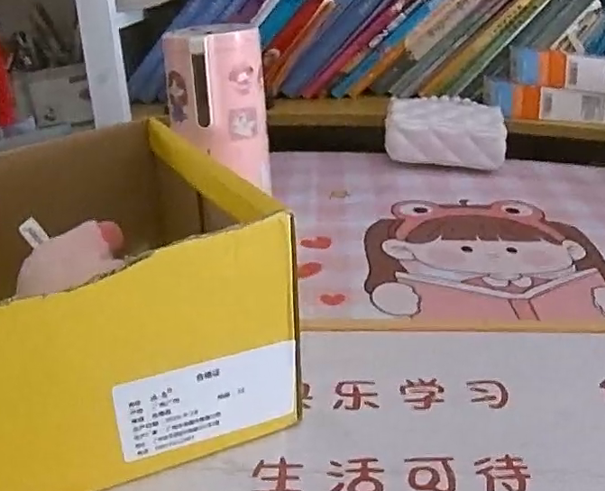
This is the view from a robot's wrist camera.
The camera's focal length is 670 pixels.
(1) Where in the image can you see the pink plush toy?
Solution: (73,261)
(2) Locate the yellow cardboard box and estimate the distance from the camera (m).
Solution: (29,400), 0.251 metres
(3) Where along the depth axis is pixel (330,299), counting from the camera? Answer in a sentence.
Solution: I'd estimate 0.450 metres.
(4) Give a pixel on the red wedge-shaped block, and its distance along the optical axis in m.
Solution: I don't see any red wedge-shaped block in this image.
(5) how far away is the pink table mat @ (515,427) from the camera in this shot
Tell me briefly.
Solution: About 0.328 metres from the camera.
